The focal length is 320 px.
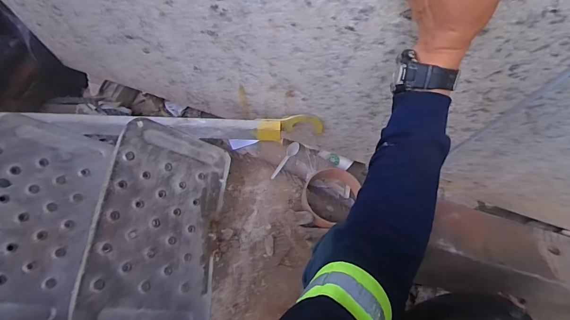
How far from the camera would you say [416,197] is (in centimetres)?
36.4

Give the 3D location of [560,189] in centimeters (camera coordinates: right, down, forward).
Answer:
(56.1, 6.0, 65.8)

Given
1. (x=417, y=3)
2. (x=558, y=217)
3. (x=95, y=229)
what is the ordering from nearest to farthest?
(x=417, y=3) → (x=95, y=229) → (x=558, y=217)

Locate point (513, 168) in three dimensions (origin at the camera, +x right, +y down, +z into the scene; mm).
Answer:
(456, 17, 643)

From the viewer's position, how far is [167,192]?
677 millimetres

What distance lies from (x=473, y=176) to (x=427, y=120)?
0.475m

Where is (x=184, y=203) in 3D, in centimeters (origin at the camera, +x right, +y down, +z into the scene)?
(-21.8, 9.3, 69.7)

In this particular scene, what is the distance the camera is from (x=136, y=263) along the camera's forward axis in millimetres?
588

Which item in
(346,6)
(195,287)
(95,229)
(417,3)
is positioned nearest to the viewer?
(417,3)

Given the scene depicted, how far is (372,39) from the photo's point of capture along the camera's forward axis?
1.522 feet

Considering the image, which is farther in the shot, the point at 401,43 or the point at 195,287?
the point at 195,287

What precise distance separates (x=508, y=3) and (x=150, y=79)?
0.742 m

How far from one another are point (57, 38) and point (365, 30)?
741mm

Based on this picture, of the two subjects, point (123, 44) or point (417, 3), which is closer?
point (417, 3)

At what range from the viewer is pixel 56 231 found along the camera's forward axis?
65.4 cm

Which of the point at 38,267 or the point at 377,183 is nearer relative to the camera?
the point at 377,183

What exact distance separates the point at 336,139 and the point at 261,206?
28.1cm

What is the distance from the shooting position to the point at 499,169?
2.185 feet

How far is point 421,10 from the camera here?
1.127 ft

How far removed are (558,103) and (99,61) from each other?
95.3 cm

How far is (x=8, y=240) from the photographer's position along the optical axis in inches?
23.81

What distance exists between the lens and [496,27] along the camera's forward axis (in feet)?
1.264

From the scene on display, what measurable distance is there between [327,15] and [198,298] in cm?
57.1
